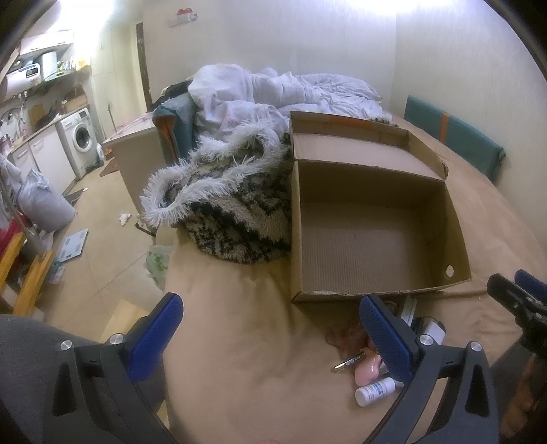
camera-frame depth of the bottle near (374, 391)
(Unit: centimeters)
About 17.3 cm

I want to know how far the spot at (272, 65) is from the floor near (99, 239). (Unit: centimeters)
About 176.9 cm

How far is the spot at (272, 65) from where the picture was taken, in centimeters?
About 124.3 cm

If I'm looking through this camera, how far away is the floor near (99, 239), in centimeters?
About 104.3 cm

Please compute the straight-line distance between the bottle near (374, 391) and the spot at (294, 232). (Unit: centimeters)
About 23.5 cm

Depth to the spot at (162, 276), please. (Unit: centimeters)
About 71.6 cm

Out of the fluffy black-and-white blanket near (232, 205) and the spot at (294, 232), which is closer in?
The spot at (294, 232)

